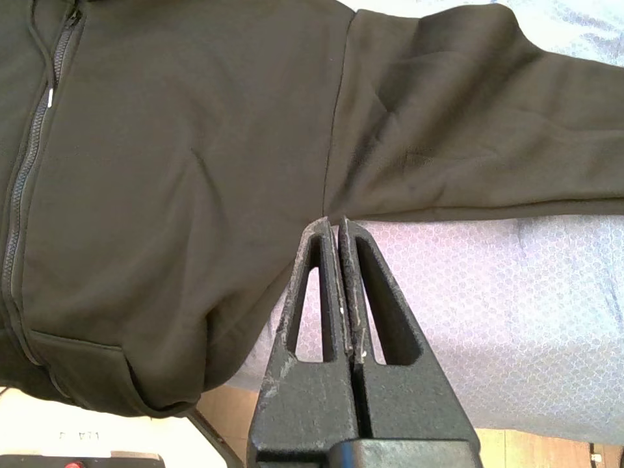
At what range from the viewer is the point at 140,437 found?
23.96 inches

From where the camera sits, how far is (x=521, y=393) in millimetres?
312

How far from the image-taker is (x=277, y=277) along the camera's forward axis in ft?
1.061

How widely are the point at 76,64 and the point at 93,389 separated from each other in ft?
0.992

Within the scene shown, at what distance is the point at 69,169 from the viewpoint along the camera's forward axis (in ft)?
1.189

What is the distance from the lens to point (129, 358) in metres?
0.342

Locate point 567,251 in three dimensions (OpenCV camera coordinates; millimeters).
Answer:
(193, 14, 321)

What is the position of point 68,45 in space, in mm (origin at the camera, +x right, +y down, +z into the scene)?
(-239, -184, 400)

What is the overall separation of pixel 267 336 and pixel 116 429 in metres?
0.421

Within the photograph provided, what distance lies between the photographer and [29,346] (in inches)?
14.17

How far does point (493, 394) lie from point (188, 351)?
23.7 centimetres

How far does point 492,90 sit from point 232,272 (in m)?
0.256

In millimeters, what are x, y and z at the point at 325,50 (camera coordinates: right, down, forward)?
(12, -163, 372)

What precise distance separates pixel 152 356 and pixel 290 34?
30.7cm

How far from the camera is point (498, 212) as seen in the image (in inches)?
12.70

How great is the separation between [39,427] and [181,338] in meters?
0.441

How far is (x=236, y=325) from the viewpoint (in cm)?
33.1

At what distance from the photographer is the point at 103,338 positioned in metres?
0.345
